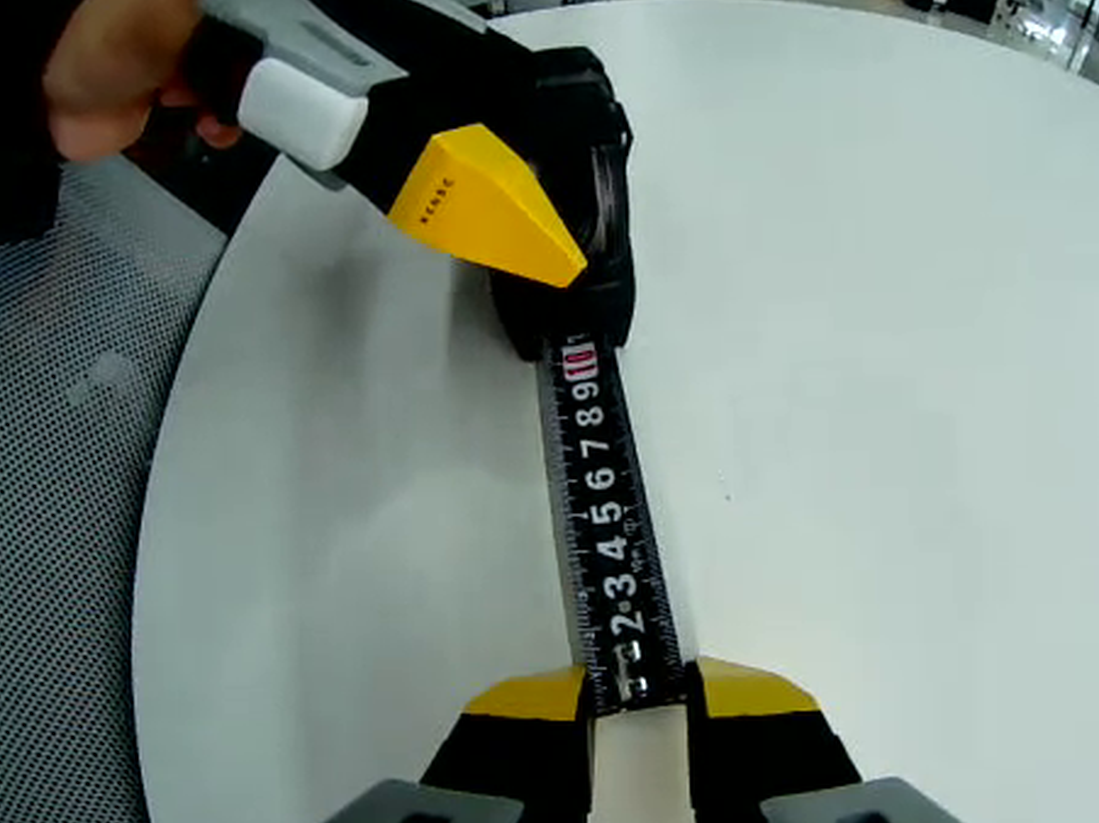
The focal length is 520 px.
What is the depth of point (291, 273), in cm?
20.9
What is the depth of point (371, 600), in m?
0.137
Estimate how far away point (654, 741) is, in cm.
11.7
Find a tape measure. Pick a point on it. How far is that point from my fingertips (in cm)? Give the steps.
Where the fingertips would meet: at (641, 658), depth ≈ 12.5 cm
Tape measure: at (625, 634), depth ≈ 11.6 cm
Forward = object depth − fingertip depth = 11.6 − 12.5 = -0.9 cm
Right of the fingertips ≈ -0.4 cm
Down from the fingertips ≈ -1.1 cm
Straight-line distance = √(forward² + right² + down²) = √((-0.9)² + (-0.4)² + (-1.1)²) = 1.5 cm
